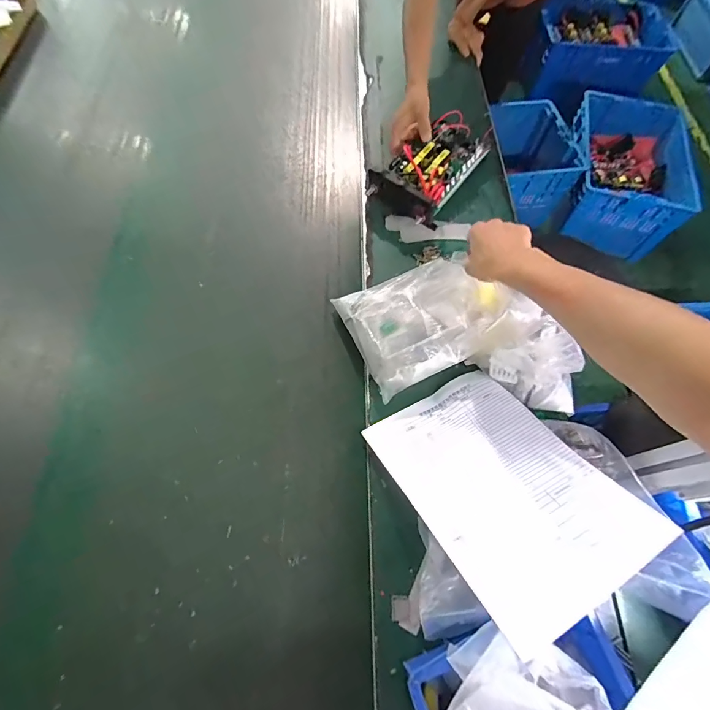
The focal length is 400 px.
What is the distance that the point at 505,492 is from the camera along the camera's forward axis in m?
0.478

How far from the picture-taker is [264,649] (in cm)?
45.6

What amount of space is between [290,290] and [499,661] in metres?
0.532

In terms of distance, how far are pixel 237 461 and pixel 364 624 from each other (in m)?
0.252

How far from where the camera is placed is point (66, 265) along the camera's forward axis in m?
0.696

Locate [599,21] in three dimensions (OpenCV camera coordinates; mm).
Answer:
(1030, -1404, 1697)

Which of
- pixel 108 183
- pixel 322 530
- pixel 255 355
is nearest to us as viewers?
pixel 322 530

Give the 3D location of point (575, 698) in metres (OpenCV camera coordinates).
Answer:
(0.195, 0.303, 0.356)

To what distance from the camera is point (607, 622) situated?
470 mm

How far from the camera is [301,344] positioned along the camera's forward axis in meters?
0.613

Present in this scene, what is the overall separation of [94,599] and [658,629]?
64.8 centimetres

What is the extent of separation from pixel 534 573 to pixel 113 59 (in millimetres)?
1242

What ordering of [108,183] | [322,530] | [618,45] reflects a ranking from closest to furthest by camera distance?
[322,530] → [108,183] → [618,45]

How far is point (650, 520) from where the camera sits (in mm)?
415

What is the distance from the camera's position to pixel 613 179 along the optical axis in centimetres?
158.3

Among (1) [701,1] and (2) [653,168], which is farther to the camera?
(1) [701,1]

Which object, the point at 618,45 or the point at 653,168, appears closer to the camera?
the point at 653,168

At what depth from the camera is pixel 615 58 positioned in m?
1.813

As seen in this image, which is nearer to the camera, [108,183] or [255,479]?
[255,479]

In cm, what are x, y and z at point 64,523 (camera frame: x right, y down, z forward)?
(-36.0, 20.9, 50.0)

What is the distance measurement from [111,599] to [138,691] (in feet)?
0.325

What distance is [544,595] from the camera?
0.400 meters

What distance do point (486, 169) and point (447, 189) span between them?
0.364 ft
